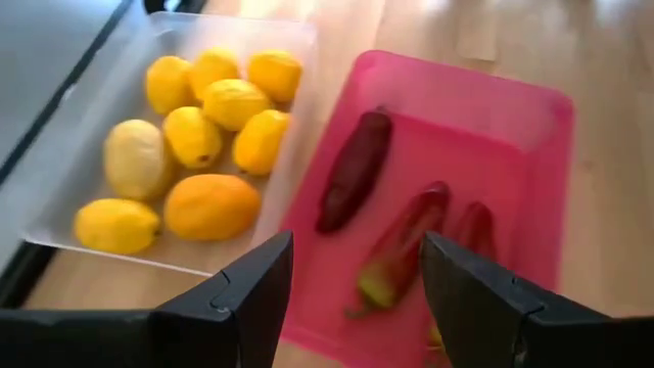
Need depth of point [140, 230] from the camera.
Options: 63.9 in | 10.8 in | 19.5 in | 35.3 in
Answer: 10.8 in
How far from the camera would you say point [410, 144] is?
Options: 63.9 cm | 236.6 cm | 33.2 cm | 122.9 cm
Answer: 33.2 cm
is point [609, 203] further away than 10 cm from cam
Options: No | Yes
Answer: Yes
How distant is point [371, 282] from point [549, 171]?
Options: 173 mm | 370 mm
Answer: 173 mm
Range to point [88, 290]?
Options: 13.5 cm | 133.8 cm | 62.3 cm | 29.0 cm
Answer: 29.0 cm
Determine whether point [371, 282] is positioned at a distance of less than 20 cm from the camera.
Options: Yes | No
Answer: No
